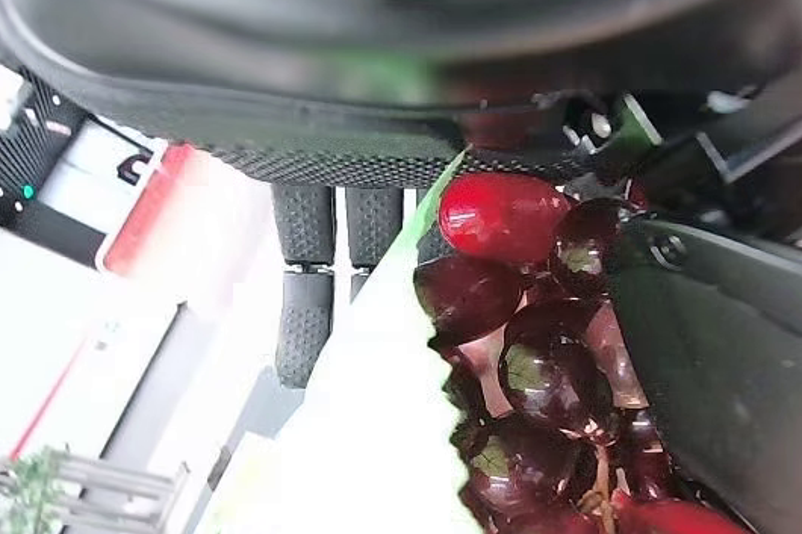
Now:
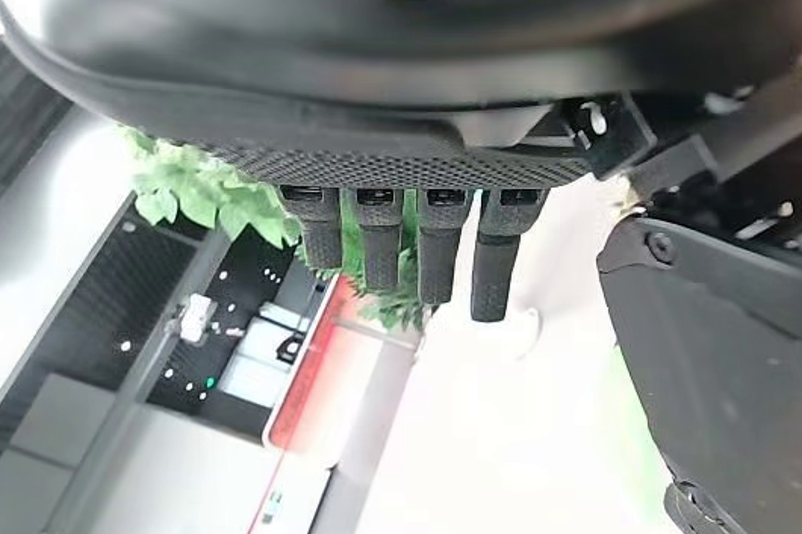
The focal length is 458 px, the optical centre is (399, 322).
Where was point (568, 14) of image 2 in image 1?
on the gripper
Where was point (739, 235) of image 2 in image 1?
on the gripper
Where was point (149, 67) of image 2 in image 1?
on the gripper
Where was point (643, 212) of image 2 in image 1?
on the gripper
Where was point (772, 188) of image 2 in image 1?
on the gripper
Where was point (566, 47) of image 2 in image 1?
on the gripper
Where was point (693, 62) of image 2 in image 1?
on the gripper
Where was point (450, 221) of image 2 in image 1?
moved
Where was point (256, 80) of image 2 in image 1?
on the gripper
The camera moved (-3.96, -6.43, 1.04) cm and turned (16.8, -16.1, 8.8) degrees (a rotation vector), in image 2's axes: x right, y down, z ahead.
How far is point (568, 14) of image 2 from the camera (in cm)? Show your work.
In image 1: it moves with the camera, so can't triangulate
Estimated depth ≈ 4.6 cm
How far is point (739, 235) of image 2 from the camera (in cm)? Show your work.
In image 1: it moves with the camera, so can't triangulate
Estimated depth ≈ 6.4 cm
